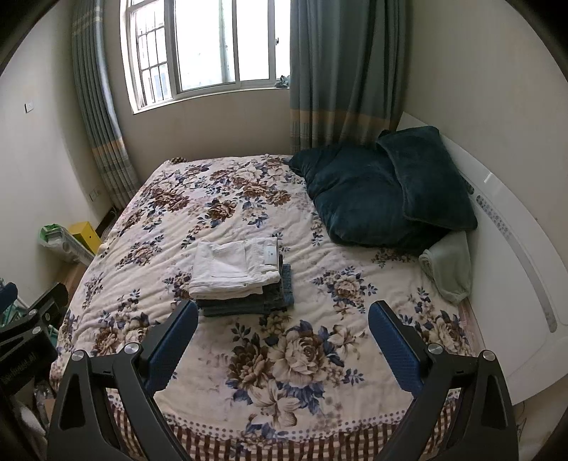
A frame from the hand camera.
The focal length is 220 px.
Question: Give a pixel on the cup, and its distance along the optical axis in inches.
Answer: not in this picture

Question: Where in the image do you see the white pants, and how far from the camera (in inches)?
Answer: x=234, y=267, 25.5 inches

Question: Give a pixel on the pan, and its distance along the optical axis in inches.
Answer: no pan in this image

